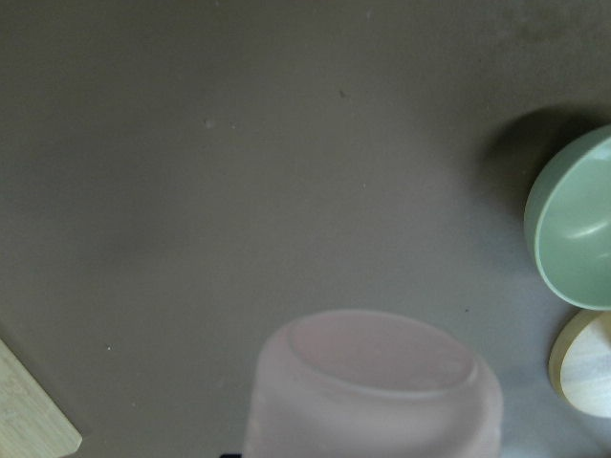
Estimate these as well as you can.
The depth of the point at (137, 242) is 13 in.
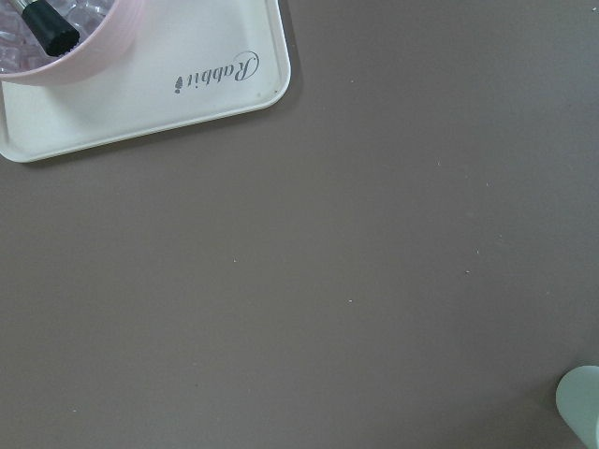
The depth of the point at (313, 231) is 16 in.
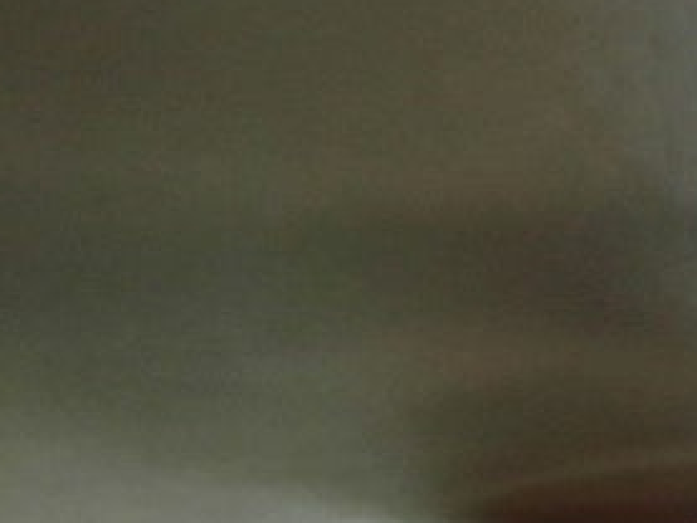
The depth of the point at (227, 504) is 4 in.
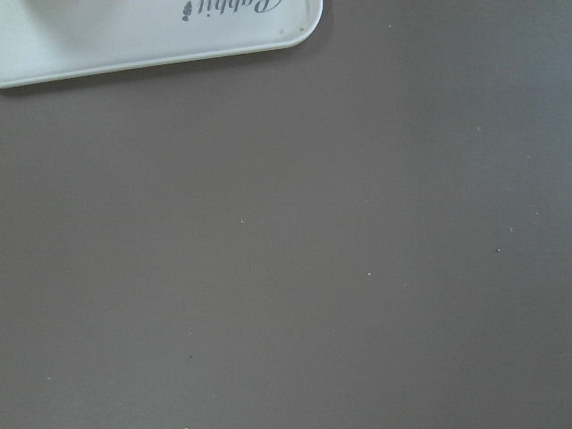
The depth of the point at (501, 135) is 13 in.
